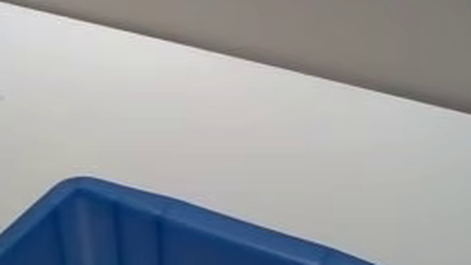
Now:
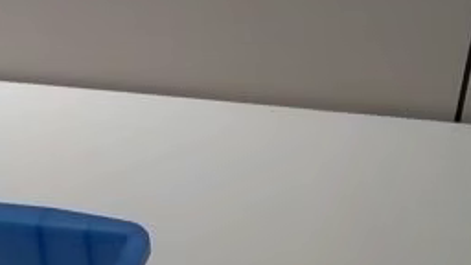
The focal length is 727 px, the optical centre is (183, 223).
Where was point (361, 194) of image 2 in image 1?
out of view
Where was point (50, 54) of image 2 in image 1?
[309, 39]
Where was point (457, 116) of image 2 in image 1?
out of view
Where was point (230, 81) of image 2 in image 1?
out of view
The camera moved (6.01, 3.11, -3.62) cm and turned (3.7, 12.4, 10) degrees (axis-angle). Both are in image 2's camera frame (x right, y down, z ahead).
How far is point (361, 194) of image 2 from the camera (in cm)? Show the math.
Match in image 1: out of view, so can't triangulate
Estimated depth ~ 45.1 cm
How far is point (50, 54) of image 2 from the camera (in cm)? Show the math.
Match in image 1: (309, 39)
Lens distortion: small
Without the rotation = (309, 39) rotated by (-3.7, -12.4, -10) degrees = (122, 85)
Parallax in x = 122 - 50 = 72 px
Pixels from centre = 122 - 183 = -61 px
Depth = (focal length * move right - pixels from centre * move ahead) / parallax = (727 * 6.01 - (-61) * (-3.62)) / 72 = (4369.27 - 220.82) / 72 = 4148.45 / 72 = 57.6 cm
